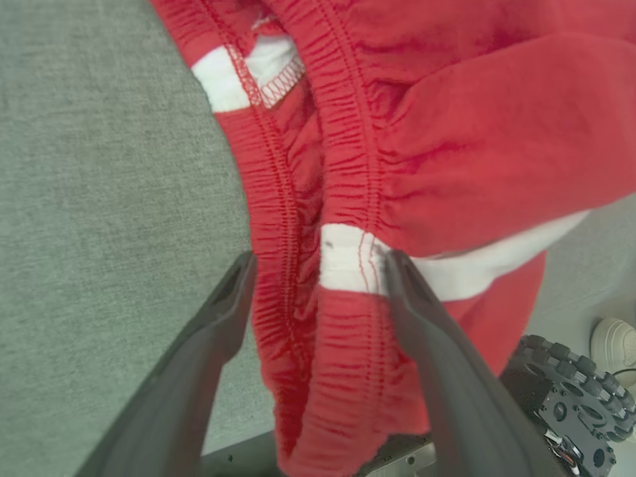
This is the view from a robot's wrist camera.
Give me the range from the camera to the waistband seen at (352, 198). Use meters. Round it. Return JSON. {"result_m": 0.11}
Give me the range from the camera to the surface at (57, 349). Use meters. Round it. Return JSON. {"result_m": 0.11}
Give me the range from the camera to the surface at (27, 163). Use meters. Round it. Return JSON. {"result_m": 0.10}
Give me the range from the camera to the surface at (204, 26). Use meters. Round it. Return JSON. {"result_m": 0.11}
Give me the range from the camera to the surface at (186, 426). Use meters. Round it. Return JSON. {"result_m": 0.06}
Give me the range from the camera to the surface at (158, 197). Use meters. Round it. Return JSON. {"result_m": 0.12}
